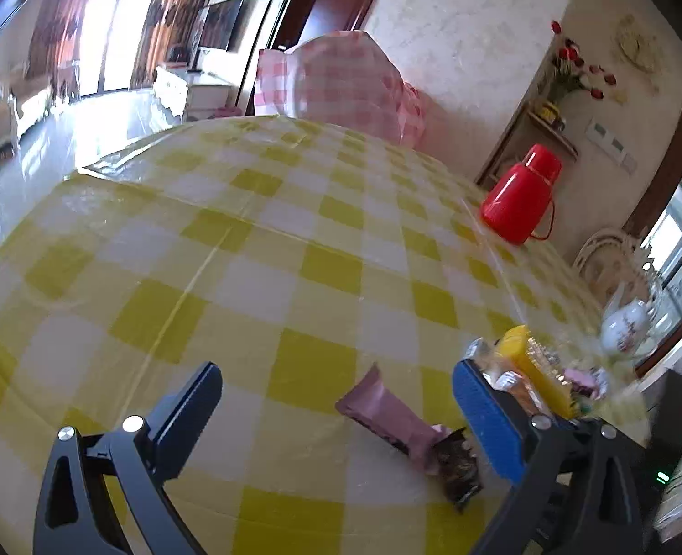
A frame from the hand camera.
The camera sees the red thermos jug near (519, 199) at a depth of 51.1 cm.
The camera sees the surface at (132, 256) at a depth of 18.5 cm.
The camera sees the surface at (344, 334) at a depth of 21.6 cm.
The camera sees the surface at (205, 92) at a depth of 210.1 cm.
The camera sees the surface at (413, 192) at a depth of 51.3 cm.
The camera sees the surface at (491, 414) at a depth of 7.7 cm.
